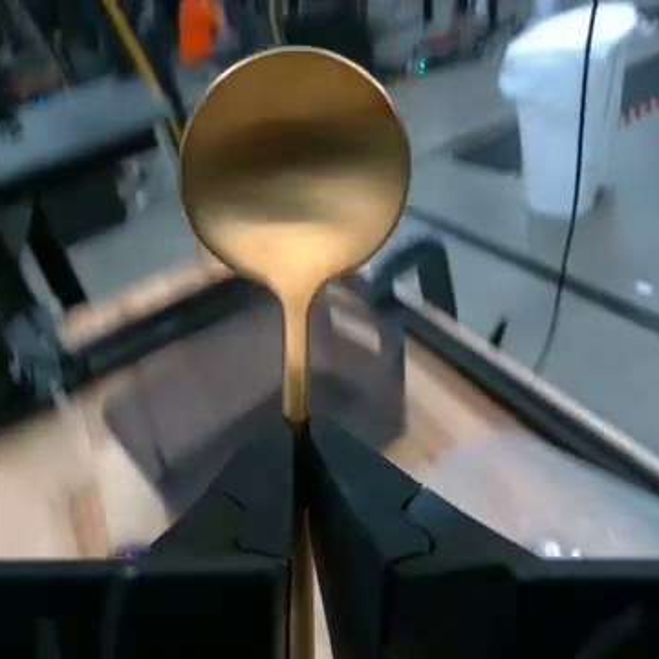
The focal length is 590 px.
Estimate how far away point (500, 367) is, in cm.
44.2
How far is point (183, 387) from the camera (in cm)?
56.5
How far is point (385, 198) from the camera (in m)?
0.10
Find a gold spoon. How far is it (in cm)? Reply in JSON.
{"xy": [295, 158], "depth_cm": 10.4}
